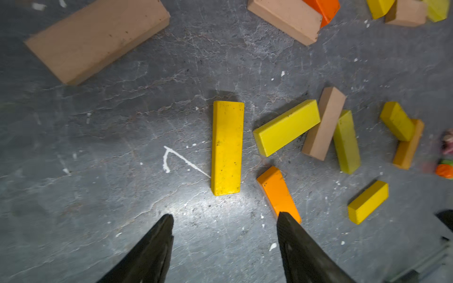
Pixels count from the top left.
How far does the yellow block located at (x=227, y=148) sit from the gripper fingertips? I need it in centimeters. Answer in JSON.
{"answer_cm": 7.3}
